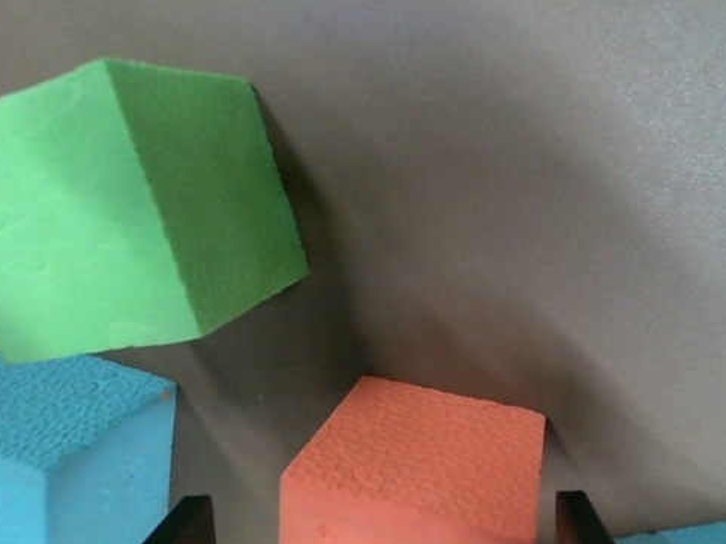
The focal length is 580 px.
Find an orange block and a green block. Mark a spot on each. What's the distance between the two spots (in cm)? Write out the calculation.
Orange block: at (407, 534), depth: about 12.4 cm
Green block: at (116, 212), depth: about 12.0 cm
Gap across the image: about 9.2 cm
Depth gap = 12.4 - 12.0 = 0.4 cm
Distance = sqrt(gap across the image^2 + depth gap^2) = sqrt(9.2^2 + 0.4^2) = 9.2 cm
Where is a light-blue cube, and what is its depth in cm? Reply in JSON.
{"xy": [56, 447], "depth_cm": 15.7}
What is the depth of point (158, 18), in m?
0.167
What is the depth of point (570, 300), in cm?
16.1
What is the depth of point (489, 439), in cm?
15.4
